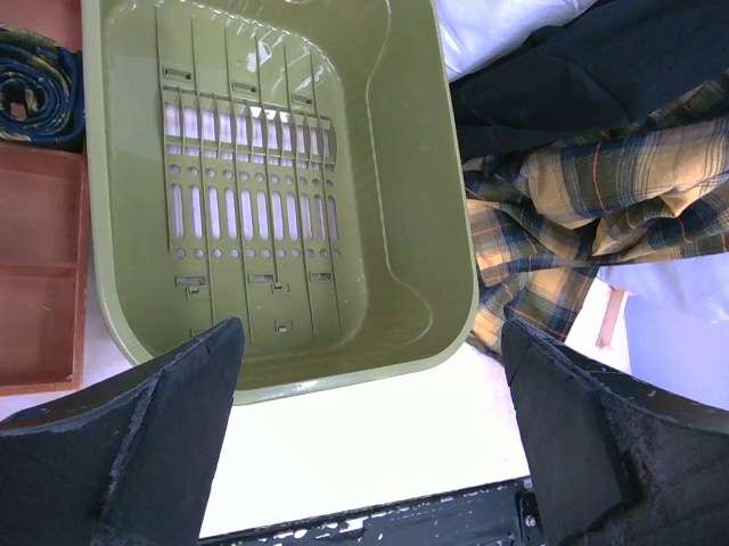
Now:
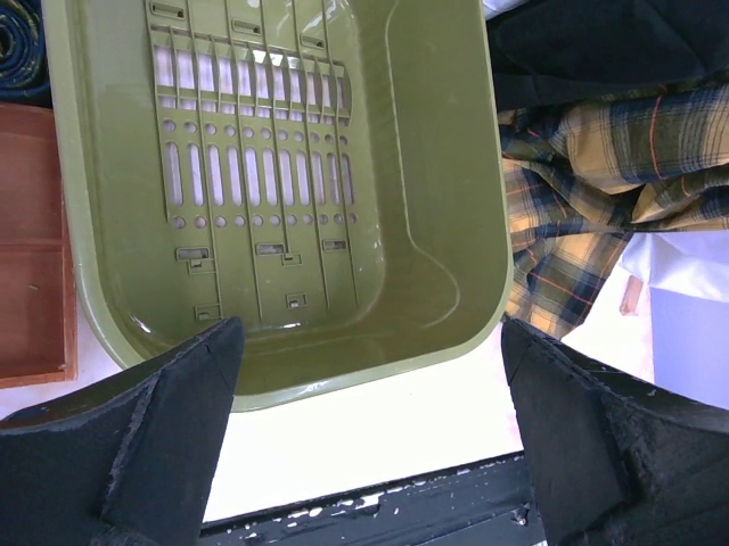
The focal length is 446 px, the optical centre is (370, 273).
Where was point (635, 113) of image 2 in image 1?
[580, 157]
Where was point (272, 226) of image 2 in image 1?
[264, 259]
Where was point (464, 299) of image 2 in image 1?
[436, 320]
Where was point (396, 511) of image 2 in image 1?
[381, 536]
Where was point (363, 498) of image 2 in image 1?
[348, 522]
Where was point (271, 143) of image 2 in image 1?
[264, 186]
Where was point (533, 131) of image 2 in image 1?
[499, 175]
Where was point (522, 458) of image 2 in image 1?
[505, 487]
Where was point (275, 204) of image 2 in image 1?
[266, 239]
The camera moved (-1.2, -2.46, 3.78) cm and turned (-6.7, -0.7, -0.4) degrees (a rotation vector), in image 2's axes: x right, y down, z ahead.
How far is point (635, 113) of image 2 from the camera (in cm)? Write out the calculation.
Same point in image 1: (580, 157)
Lens distortion: small
Corrected for the turn = (580, 157) rotated by (6.7, 0.7, 0.4) degrees = (596, 100)
Shift in x = 596 - 635 = -39 px
Pixels from centre = 596 - 370 = 226 px
Depth = (focal length * move right - pixels from centre * move ahead) / shift = (446 * (-1.2) - 226 * 3.78) / (-39) = (-535.2 - 854.28) / (-39) = -1389.48 / (-39) = 35.6 cm
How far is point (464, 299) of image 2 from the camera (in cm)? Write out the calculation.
Same point in image 1: (436, 320)
Lens distortion: small
Corrected for the turn = (436, 320) rotated by (6.7, 0.7, 0.4) degrees = (441, 268)
Shift in y = 268 - 299 = -31 px
Pixels from centre = 268 - 273 = -5 px
Depth = (focal length * move down - pixels from centre * move ahead) / shift = (446 * (-2.46) - (-5) * 3.78) / (-31) = (-1097.16 - (-18.9)) / (-31) = -1078.26 / (-31) = 34.8 cm
